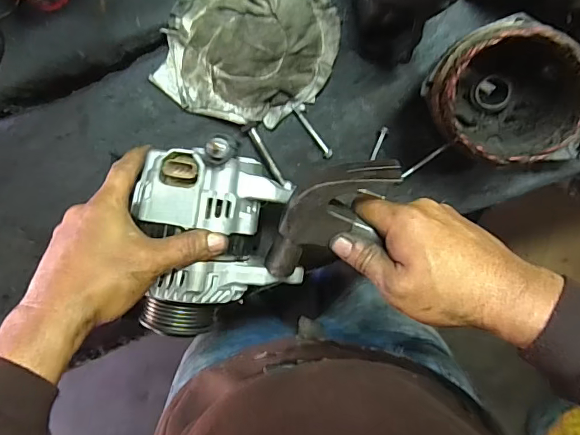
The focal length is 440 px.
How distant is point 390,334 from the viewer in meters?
0.519

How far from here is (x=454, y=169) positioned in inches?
17.95

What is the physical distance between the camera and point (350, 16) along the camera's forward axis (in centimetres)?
42.1

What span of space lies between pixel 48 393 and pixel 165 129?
26.0 cm

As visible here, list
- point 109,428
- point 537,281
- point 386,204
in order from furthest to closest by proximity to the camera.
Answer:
point 109,428, point 386,204, point 537,281

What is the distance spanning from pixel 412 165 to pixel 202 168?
8.53 inches

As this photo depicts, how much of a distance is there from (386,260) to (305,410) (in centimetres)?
11.6

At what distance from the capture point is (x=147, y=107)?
1.472 feet

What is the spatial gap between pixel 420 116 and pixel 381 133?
0.043 m

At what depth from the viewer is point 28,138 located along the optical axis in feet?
1.476

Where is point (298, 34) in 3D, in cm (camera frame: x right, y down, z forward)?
(0.8, -17.8, 40.8)

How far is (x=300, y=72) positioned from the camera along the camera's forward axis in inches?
16.88

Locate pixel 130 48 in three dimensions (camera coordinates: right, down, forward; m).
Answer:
(-0.170, -0.180, 0.442)

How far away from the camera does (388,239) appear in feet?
1.118

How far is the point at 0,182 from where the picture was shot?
46.1 centimetres

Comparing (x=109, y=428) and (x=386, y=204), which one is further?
(x=109, y=428)

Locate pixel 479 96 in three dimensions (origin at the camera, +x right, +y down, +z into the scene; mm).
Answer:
(173, -113, 405)

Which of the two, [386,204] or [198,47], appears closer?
[386,204]

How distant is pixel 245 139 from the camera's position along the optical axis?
1.493 feet

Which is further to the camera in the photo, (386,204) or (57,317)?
(386,204)

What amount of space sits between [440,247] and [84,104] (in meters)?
0.374

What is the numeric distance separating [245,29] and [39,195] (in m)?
0.285

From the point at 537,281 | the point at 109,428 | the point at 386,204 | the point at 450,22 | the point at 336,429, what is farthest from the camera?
the point at 109,428
